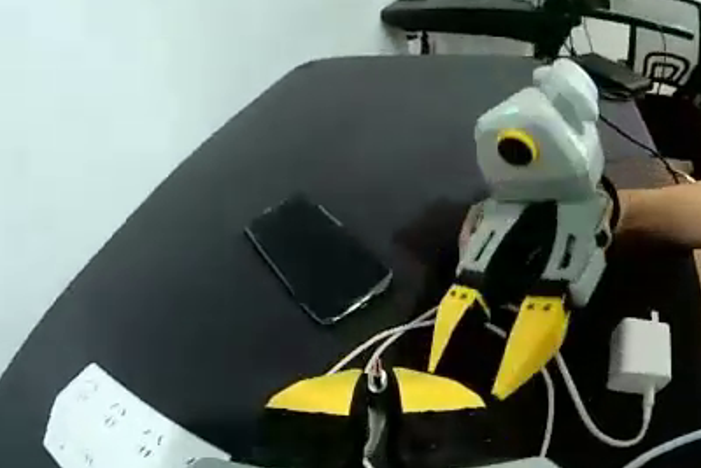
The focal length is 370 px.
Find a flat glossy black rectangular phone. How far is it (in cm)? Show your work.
Location: (316, 258)
Endpoints: (282, 284), (350, 231)
Size in pixels = √((350 - 282)² + (284 - 231)²) = 86 px
Real size ≈ 8.2 cm
Distance = focal length × real size / size in pixels = 370 × 8.2 / 86 = 35.3 cm
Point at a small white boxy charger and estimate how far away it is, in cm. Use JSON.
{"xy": [638, 356], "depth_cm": 17.7}
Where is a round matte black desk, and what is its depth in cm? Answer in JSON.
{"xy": [207, 258], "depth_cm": 36.4}
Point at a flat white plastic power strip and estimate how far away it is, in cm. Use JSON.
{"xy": [120, 428], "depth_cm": 19.1}
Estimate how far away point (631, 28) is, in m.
1.043
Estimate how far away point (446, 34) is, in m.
1.267
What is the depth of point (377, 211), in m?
0.377
